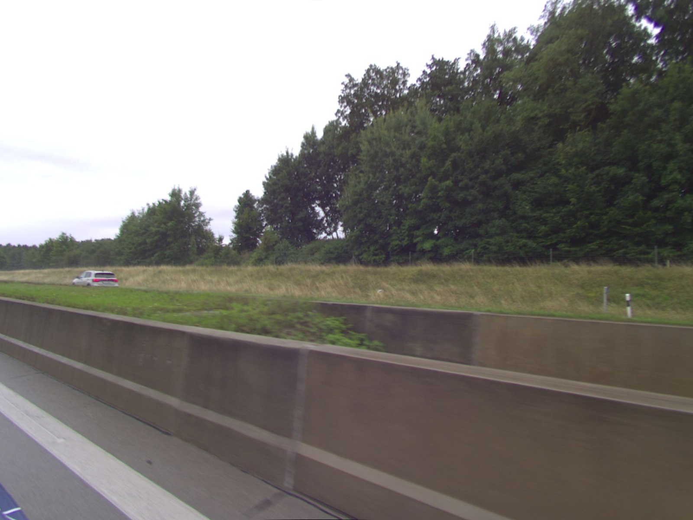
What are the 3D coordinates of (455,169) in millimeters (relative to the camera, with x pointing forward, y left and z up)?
(41628, -10251, 8310)

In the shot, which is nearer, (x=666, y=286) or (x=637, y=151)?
(x=666, y=286)

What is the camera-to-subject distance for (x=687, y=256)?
33031 millimetres

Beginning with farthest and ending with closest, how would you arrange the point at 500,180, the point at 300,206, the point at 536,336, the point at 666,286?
the point at 300,206 > the point at 500,180 > the point at 666,286 > the point at 536,336

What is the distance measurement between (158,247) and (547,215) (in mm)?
61580

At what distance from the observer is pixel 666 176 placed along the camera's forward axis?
99.4 feet

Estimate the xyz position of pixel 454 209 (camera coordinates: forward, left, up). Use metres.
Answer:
(40.12, -9.79, 4.47)

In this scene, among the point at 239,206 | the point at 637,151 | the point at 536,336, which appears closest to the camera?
the point at 536,336

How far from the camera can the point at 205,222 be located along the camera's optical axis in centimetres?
7466

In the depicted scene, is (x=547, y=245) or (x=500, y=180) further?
(x=500, y=180)

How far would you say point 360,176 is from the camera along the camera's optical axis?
4631cm

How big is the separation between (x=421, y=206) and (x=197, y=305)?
3529cm

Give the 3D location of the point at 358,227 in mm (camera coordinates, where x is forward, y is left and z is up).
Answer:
(46763, -1220, 3428)

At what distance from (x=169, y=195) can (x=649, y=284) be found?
6814 centimetres

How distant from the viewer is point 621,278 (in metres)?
23.9

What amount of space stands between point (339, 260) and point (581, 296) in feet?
95.0

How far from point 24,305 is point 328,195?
189 feet

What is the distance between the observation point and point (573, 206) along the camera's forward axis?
39.5 meters

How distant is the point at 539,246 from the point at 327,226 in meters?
39.3

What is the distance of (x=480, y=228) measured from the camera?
1524 inches

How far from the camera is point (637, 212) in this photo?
104 feet

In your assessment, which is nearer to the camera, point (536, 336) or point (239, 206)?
point (536, 336)

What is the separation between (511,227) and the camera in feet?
125
